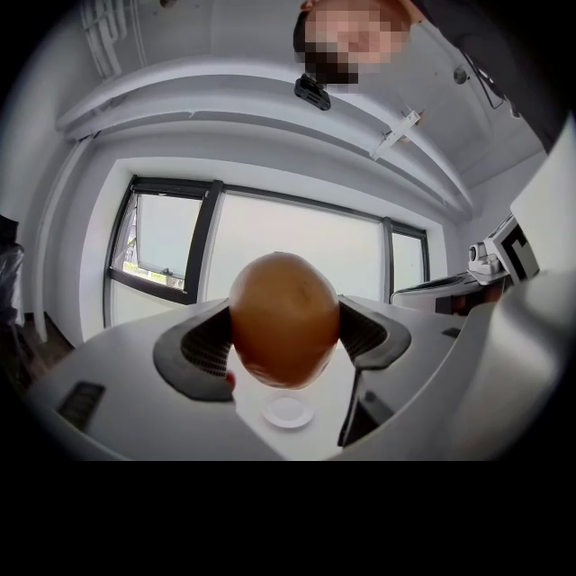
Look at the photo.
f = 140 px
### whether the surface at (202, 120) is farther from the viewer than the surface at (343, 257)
no

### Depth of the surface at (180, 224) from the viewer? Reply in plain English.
It's roughly 971 millimeters from the lens.

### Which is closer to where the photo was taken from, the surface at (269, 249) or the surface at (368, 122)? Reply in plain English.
The surface at (368, 122) is closer.

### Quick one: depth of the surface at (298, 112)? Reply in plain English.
It's roughly 586 millimeters from the lens.

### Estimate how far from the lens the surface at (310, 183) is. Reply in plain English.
The depth is 893 millimeters.

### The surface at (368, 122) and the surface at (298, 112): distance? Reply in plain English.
About 437 millimeters.

